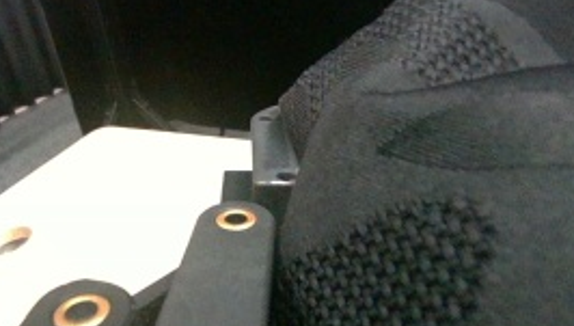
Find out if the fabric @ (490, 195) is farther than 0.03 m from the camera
yes

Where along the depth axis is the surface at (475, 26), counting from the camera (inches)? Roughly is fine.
3 in

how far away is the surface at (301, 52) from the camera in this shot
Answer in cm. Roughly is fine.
93 cm

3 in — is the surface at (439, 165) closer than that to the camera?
yes

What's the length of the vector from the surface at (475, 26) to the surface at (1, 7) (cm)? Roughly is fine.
256 cm

